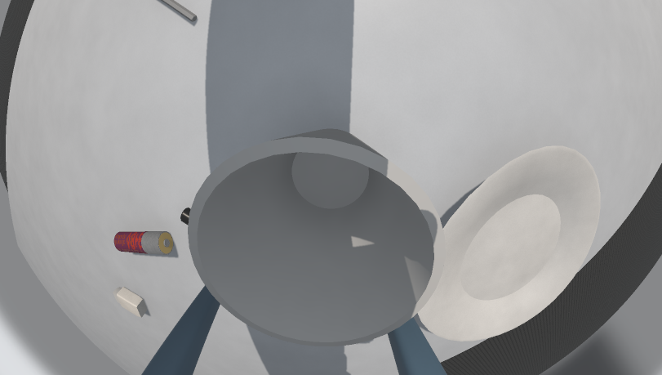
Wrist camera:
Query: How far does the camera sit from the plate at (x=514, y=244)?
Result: Roughly 14.3 cm
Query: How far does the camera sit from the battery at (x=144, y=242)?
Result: Roughly 14.7 cm
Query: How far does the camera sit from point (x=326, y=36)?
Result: Roughly 10.9 cm
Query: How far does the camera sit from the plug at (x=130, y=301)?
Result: Roughly 19.0 cm
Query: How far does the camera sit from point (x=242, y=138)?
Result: Roughly 13.2 cm
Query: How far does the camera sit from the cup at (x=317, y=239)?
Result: Roughly 11.6 cm
